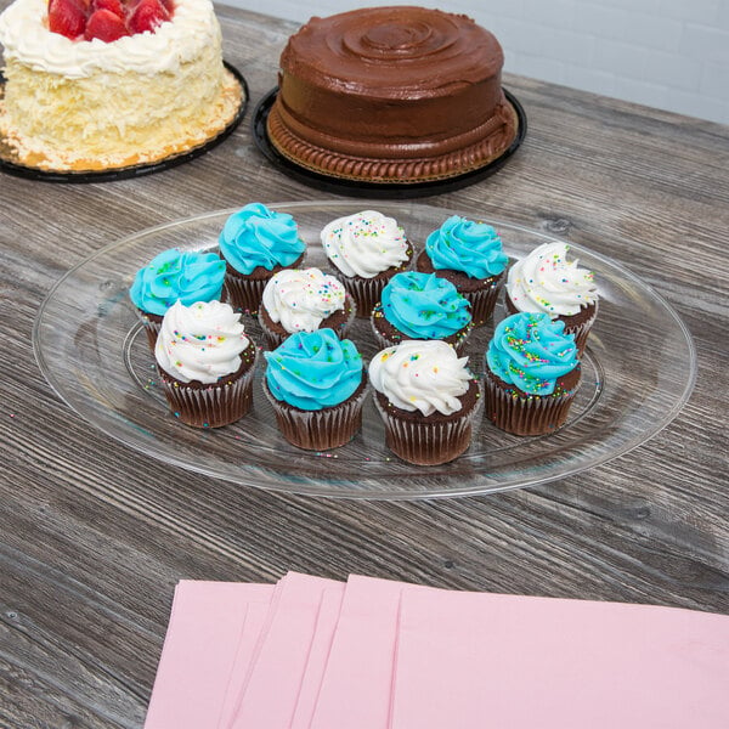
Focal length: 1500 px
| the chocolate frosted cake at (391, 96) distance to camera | 1.247 m |
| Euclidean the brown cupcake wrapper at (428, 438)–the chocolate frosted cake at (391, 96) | 0.361 m |
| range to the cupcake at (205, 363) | 1.038 m |
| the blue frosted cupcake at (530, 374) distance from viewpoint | 1.020 m |
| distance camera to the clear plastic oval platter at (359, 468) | 1.020 m |
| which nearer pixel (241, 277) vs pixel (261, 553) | pixel (261, 553) |
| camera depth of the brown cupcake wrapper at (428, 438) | 1.011 m |
